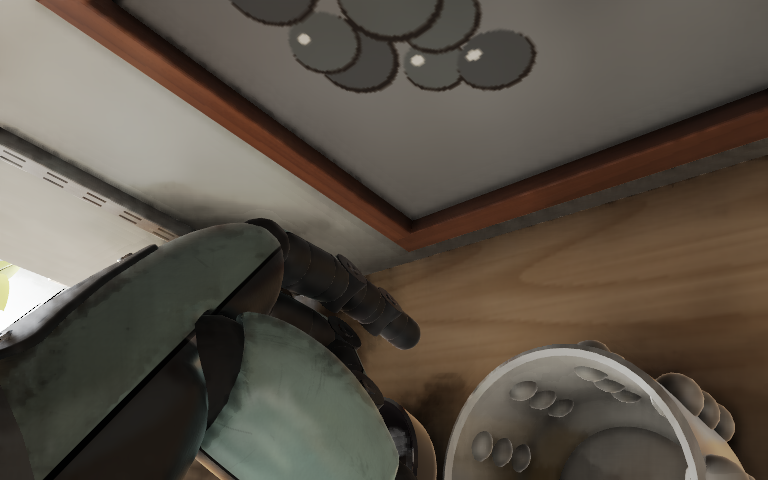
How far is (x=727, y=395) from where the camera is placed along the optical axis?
0.224 metres

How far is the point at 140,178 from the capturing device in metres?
0.419

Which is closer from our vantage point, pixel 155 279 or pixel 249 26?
pixel 155 279

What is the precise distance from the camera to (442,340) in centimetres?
36.1

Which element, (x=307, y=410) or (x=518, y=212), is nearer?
(x=307, y=410)

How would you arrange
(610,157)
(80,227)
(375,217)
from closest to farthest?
(610,157), (375,217), (80,227)

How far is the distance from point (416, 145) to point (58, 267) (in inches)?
21.62

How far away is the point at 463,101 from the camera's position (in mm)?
278

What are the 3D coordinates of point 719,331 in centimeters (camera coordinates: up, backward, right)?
(-4.3, -23.9, 15.9)

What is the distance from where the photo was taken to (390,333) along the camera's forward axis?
0.169 metres

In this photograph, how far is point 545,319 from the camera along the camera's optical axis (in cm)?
30.9

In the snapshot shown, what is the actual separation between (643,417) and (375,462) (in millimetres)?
202

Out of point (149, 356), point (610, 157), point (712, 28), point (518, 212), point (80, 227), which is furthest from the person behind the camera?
point (80, 227)

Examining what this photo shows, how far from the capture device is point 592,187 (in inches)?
11.94

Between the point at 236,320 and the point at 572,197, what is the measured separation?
272 millimetres

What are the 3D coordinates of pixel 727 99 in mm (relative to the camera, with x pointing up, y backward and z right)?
(69, -248, 170)

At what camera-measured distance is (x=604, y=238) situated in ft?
1.005

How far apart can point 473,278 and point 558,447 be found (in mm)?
138

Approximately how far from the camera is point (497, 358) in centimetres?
32.0

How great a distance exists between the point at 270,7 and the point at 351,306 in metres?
0.169

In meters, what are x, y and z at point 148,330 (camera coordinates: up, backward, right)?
(-0.012, -0.067, -0.032)

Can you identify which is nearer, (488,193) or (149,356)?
(149,356)
